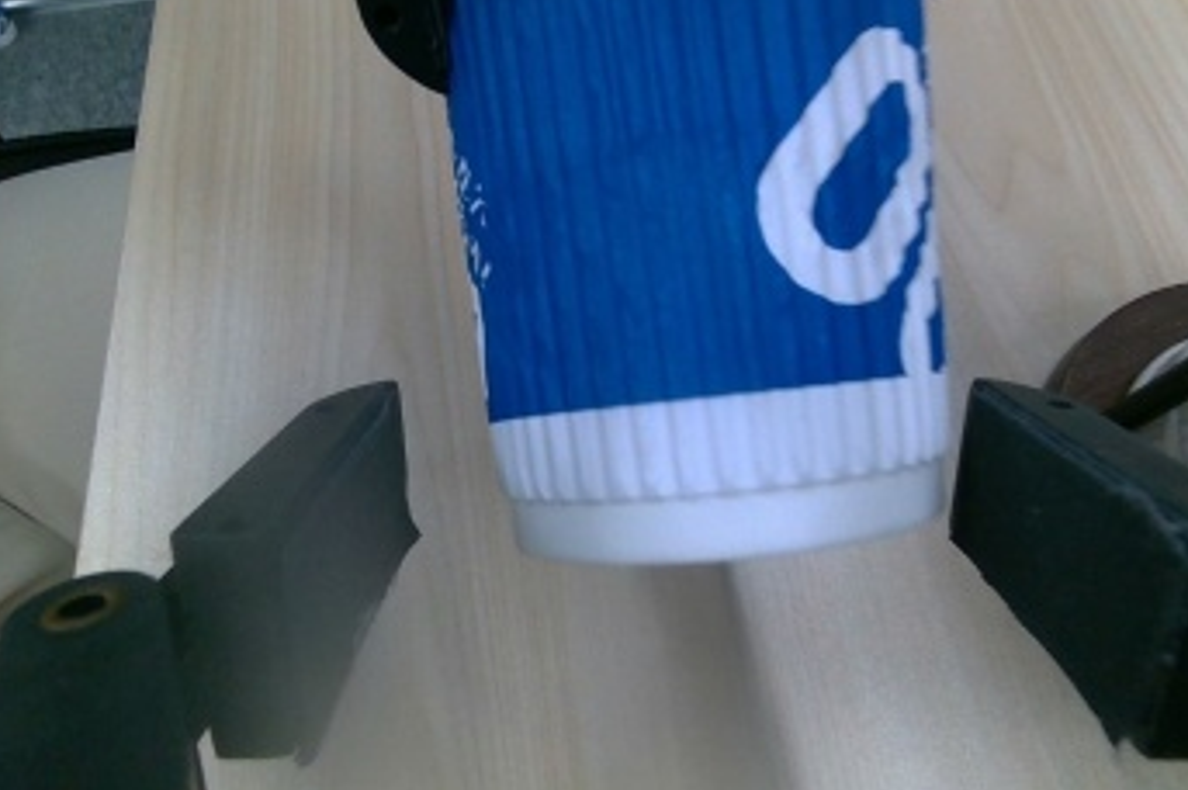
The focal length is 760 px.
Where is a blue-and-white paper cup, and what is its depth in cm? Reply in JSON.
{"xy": [690, 95], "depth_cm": 6.2}
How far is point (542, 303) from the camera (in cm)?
6.8
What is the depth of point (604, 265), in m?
0.064
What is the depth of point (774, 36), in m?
0.061
